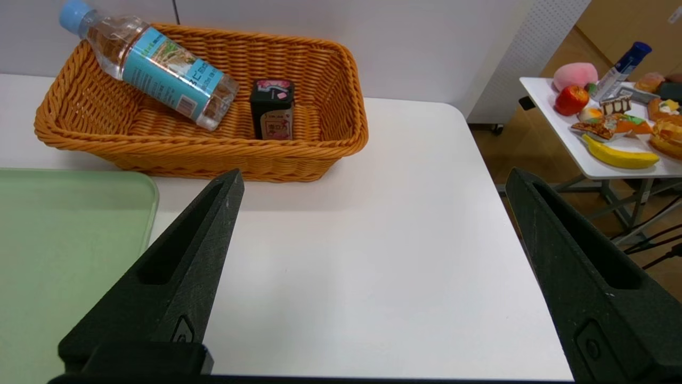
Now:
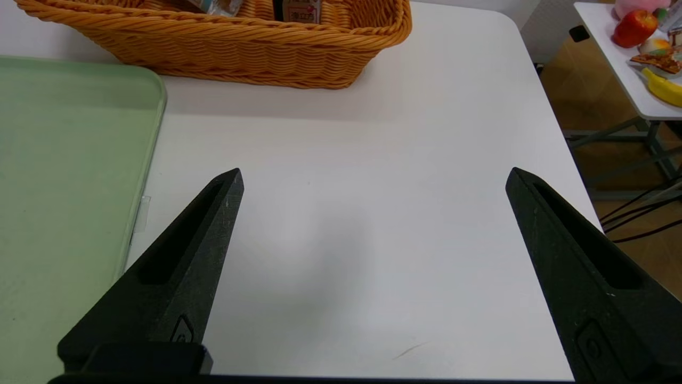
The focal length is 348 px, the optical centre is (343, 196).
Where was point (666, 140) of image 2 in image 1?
[619, 189]
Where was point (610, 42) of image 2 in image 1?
[553, 111]
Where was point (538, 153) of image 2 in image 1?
[486, 230]
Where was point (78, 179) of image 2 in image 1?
[78, 280]
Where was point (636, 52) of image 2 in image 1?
[576, 119]
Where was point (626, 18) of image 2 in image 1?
[563, 92]
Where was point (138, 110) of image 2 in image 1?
[133, 211]
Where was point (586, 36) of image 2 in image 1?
[532, 106]
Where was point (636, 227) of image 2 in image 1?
hidden
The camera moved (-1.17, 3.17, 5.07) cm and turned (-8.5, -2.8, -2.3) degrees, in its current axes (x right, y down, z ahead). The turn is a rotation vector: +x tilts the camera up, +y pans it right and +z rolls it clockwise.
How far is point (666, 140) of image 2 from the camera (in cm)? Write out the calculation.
In image 1: (619, 189)
Lens distortion: small
Without the rotation = (619, 189) rotated by (8.5, 2.8, 2.3) degrees = (653, 148)
Shift in x = 653 − 666 = -13 px
Pixels from centre = 653 − 343 = 310 px
Depth = (focal length × move right − pixels from centre × move ahead) ÷ shift = (348 × (-1.17) − 310 × 5.07) ÷ (-13) = (-407.16 − 1571.7) ÷ (-13) = -1978.86 ÷ (-13) = 152.2 cm
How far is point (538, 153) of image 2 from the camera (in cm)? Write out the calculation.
In image 1: (486, 230)
Lens distortion: small
Without the rotation = (486, 230) rotated by (8.5, 2.8, 2.3) degrees = (505, 185)
Shift in x = 505 − 538 = -33 px
Pixels from centre = 505 − 343 = 162 px
Depth = (focal length × move right − pixels from centre × move ahead) ÷ shift = (348 × (-1.17) − 162 × 5.07) ÷ (-33) = (-407.16 − 821.34) ÷ (-33) = -1228.5 ÷ (-33) = 37.2 cm
